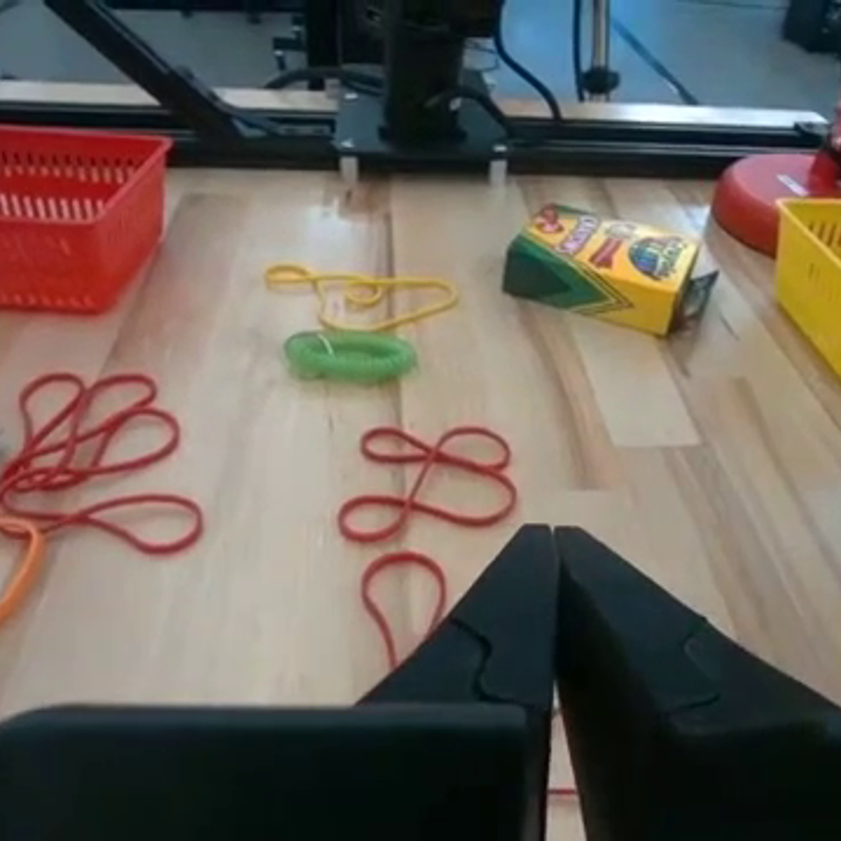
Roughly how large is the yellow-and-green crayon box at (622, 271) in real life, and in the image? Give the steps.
Physical size ~ 11.3 cm
Opposite edges: (515, 242), (709, 295)
Size in the image = sqrt((709 - 515)**2 + (295 - 242)**2) = 201 px
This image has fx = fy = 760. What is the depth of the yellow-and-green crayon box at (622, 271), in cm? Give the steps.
Depth = focal length * physical size / size in the image = 760 * 11.3 / 201 = 42.7 cm
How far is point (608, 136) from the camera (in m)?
0.62
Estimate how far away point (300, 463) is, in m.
0.32
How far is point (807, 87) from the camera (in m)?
3.71
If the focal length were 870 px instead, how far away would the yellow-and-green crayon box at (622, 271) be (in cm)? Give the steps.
Depth = focal length * physical size / size in the image = 870 * 11.3 / 201 = 48.9 cm
